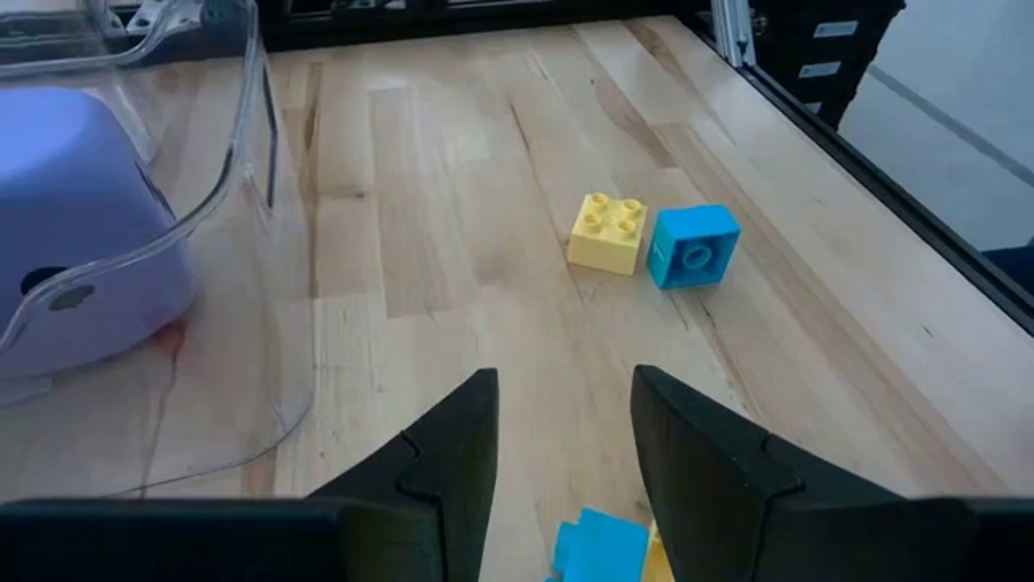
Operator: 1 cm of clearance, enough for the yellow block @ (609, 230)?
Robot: no
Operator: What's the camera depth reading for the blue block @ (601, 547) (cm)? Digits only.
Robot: 14.0
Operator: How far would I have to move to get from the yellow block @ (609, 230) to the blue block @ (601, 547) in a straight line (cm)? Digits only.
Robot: 14.4
